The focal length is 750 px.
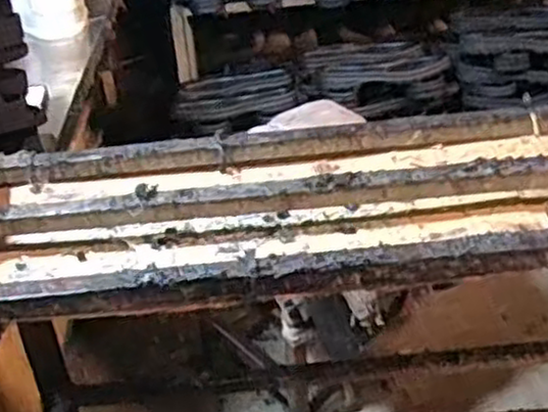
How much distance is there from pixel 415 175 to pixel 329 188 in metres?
0.074

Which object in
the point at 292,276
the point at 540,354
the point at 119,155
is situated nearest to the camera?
the point at 292,276

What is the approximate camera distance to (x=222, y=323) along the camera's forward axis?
159.7 cm

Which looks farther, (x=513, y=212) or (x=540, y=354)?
(x=540, y=354)

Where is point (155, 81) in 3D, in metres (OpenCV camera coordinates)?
(-0.393, -0.413, 2.440)

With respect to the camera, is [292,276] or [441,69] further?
[441,69]

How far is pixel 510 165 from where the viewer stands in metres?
0.629

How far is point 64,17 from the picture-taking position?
4.559 ft

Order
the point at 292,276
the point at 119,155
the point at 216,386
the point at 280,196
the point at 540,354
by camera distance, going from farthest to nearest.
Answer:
1. the point at 216,386
2. the point at 540,354
3. the point at 119,155
4. the point at 280,196
5. the point at 292,276

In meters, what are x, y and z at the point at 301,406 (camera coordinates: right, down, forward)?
(0.050, 0.371, 1.416)

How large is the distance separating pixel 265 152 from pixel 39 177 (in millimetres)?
217

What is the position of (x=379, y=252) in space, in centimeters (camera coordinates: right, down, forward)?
(7.5, 3.2, 54.0)

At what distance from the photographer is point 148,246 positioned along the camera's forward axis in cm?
63.7

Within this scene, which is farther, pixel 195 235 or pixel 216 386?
pixel 216 386

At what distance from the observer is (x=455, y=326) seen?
1.699 metres

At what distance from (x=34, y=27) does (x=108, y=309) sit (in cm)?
98.6

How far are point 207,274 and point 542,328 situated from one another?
53.45 inches

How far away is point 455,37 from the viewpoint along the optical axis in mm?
1732

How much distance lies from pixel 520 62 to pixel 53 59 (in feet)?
3.199

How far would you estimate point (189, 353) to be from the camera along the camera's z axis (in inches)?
65.67

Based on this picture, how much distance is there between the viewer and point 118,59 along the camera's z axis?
2411 mm

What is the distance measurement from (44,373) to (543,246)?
564 mm

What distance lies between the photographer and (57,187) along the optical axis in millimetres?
704
